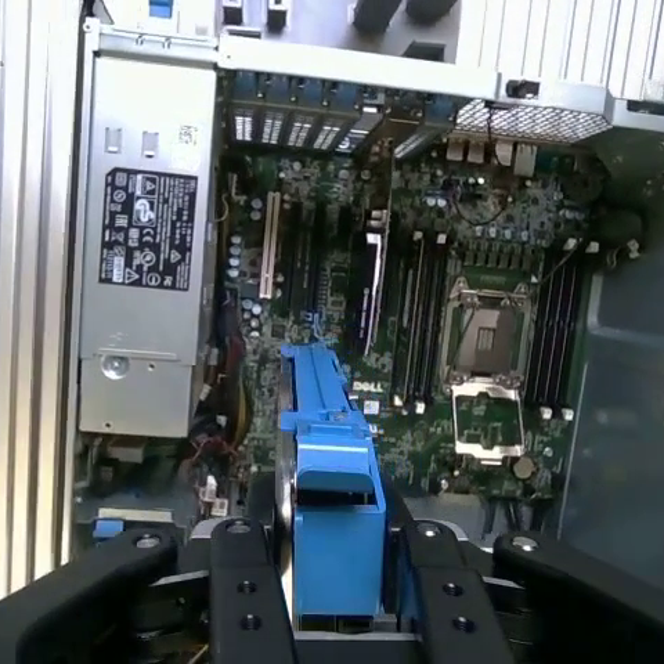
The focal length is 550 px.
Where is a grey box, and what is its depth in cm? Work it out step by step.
Position in the image: (147, 280)
Edge pixels: (140, 435), (157, 63)
Apparent span = √((157 − 140)² + (435 − 63)²) = 372 px
Actual span ≈ 20.8 cm
Distance = focal length × actual span / apparent span = 550 × 20.8 / 372 = 30.8 cm
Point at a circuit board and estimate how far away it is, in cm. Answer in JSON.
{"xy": [509, 220], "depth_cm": 46.7}
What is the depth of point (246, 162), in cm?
44.5
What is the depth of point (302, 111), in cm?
34.7
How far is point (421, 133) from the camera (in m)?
0.369
